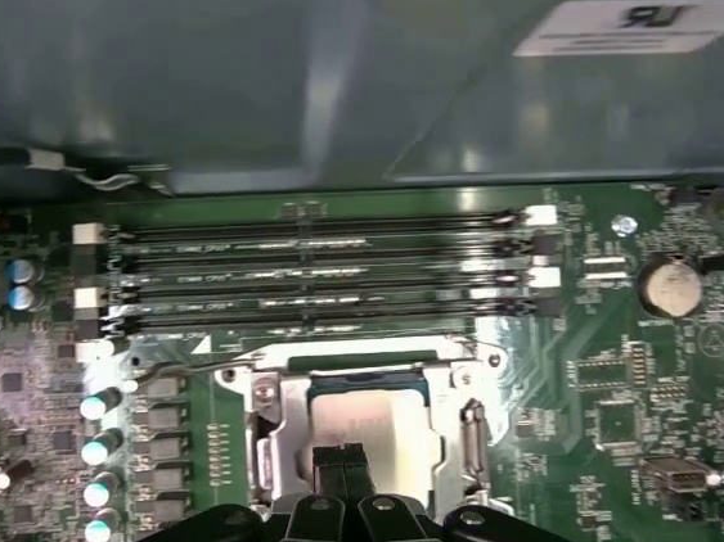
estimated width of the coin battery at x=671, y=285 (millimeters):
23
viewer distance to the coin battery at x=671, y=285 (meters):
0.181
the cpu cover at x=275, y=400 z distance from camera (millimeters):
175
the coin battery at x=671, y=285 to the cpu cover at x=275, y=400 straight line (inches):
5.8
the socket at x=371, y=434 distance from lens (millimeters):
172
